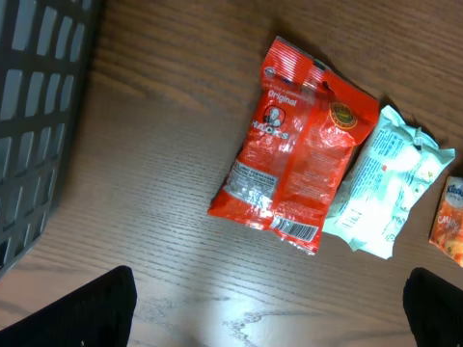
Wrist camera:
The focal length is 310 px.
If a grasp were aimed at the exact centre of this view, on which side of the gripper would the pale pouch be, left or right?

right

If the red snack bag near (315, 117) were slid sideways to the farther side edge of the photo, which edge would it reach, right or left?

left

Is the right half of the image free of the pale pouch?

no

Does the right side of the frame lie nearer to the red snack bag near (315, 117) than the left side does?

yes

